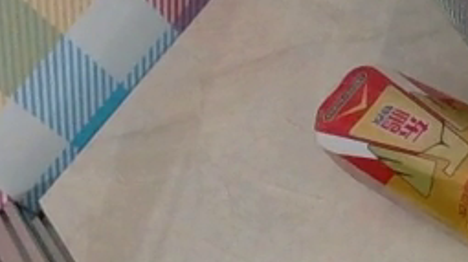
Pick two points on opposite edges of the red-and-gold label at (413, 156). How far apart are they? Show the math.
True size ≈ 6.3 cm
Endpoints: (391, 194), (449, 96)
Size in the image = √((449 - 391)² + (194 - 96)²) = 114 px
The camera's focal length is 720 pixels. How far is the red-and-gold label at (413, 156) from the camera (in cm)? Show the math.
Distance from the camera = focal length × true size / size in the image = 720 × 6.3 / 114 = 39.8 cm
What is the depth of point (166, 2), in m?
0.80
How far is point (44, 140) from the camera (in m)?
0.79
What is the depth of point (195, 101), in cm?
66.8
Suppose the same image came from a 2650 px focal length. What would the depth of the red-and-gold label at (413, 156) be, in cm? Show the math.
Distance from the camera = focal length × true size / size in the image = 2650 × 6.3 / 114 = 146.4 cm
